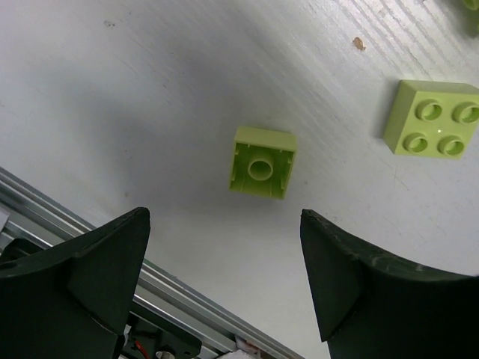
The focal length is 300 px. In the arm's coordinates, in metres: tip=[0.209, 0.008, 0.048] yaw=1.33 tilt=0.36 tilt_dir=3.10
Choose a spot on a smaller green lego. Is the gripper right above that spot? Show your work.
Smaller green lego: at (265, 152)
Where the gripper would land: (230, 177)
Error right in the image ≈ 0.020 m
Error up in the image ≈ 0.025 m
Image right, in the arm's axes = (cos(yaw), sin(yaw)) = (cos(1.33), sin(1.33)) = (0.238, 0.971)
Image up, in the arm's axes = (-sin(yaw), cos(yaw)) = (-0.971, 0.238)
Move = error right * image right + error up * image up = 0.020 * (0.238, 0.971) + 0.025 * (-0.971, 0.238) = (-0.020, 0.025) m
Goal = tip + move = (0.209, 0.008) + (-0.020, 0.025) = (0.189, 0.033) m
Length of the move = sqrt((-0.020)^2 + 0.025^2) = 0.032 m
Lined up (within 0.02 m)? 0.032 >= 0.02, so no
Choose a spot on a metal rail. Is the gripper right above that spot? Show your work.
Metal rail: at (39, 220)
Where the gripper would land: (230, 177)
Error right in the image ≈ -0.151 m
Error up in the image ≈ -0.048 m
Image right, in the arm's axes = (cos(yaw), sin(yaw)) = (cos(1.33), sin(1.33)) = (0.238, 0.971)
Image up, in the arm's axes = (-sin(yaw), cos(yaw)) = (-0.971, 0.238)
Move = error right * image right + error up * image up = -0.151 * (0.238, 0.971) + (-0.048) * (-0.971, 0.238) = (0.011, -0.158) m
Goal = tip + move = (0.209, 0.008) + (0.011, -0.158) = (0.220, -0.150) m
Length of the move = sqrt(0.011^2 + (-0.158)^2) = 0.158 m
Lined up (within 0.02 m)? 0.158 >= 0.02, so no
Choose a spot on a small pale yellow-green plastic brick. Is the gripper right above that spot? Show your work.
Small pale yellow-green plastic brick: at (432, 121)
Where the gripper would land: (230, 177)
Error right in the image ≈ 0.092 m
Error up in the image ≈ 0.047 m
Image right, in the arm's axes = (cos(yaw), sin(yaw)) = (cos(1.33), sin(1.33)) = (0.238, 0.971)
Image up, in the arm's axes = (-sin(yaw), cos(yaw)) = (-0.971, 0.238)
Move = error right * image right + error up * image up = 0.092 * (0.238, 0.971) + 0.047 * (-0.971, 0.238) = (-0.024, 0.101) m
Goal = tip + move = (0.209, 0.008) + (-0.024, 0.101) = (0.185, 0.109) m
Length of the move = sqrt((-0.024)^2 + 0.101^2) = 0.104 m
Lined up (within 0.02 m)? 0.104 >= 0.02, so no
